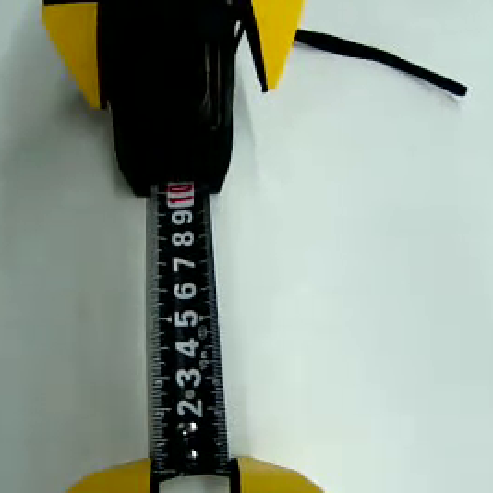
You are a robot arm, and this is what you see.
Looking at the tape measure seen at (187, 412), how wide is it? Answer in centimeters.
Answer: ~2 cm
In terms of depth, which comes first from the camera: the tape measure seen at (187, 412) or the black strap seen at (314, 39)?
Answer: the tape measure
